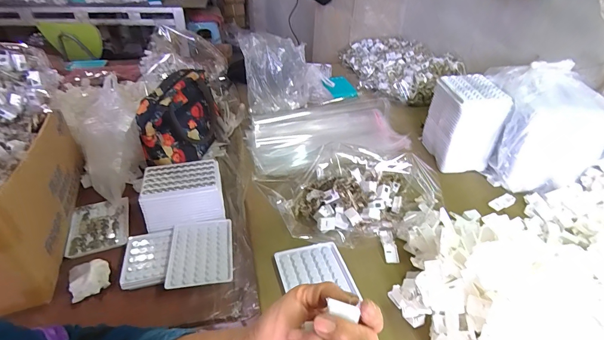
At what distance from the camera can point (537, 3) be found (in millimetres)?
704

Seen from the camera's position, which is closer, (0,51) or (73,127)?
(0,51)

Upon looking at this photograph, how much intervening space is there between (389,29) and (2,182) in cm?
117.1

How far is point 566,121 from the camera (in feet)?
1.871

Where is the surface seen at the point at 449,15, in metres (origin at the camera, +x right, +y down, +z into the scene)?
(0.445, -0.465, 1.008)

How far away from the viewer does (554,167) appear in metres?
0.599

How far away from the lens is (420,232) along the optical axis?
505 mm

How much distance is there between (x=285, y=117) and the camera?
2.540ft

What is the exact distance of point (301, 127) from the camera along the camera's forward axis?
77.9 centimetres

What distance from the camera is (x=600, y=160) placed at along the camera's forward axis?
0.562 meters

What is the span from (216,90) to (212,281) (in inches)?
24.48

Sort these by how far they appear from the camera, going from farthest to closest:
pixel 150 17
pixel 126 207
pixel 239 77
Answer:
pixel 150 17
pixel 239 77
pixel 126 207

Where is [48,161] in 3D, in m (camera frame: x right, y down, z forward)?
(-0.404, -0.013, 0.532)

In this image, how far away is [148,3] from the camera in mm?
2285

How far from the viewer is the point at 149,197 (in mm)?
536

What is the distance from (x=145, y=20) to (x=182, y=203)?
8.099 feet

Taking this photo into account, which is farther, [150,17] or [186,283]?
[150,17]

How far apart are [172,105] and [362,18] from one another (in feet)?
2.582

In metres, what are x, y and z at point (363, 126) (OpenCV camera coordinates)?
(0.146, -0.105, 0.798)

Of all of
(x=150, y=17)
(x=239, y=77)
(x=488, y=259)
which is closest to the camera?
(x=488, y=259)

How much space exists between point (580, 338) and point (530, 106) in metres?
0.360

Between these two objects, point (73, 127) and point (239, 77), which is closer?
point (73, 127)

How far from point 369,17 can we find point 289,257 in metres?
0.955
